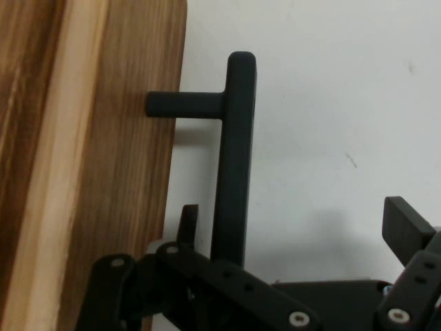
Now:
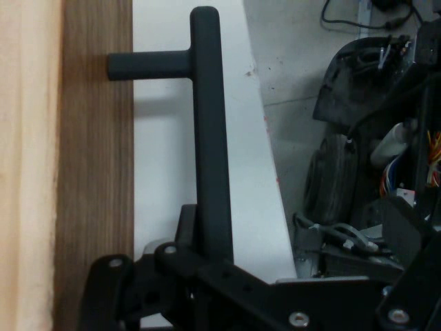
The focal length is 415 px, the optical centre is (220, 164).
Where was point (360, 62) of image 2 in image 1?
out of view
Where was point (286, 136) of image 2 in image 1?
out of view
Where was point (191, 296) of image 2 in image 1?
moved
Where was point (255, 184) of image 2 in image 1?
out of view
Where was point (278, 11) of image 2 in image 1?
out of view
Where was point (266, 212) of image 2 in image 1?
out of view
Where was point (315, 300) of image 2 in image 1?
on the gripper
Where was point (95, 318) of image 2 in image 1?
on the gripper
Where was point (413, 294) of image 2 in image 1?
on the gripper
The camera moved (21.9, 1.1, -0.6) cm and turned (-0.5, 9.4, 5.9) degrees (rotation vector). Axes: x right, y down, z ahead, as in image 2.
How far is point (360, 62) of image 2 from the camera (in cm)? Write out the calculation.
Match in image 1: out of view, so can't triangulate
Estimated depth ≈ 67.4 cm
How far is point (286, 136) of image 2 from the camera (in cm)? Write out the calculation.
Match in image 1: out of view, so can't triangulate
Estimated depth ≈ 79.4 cm
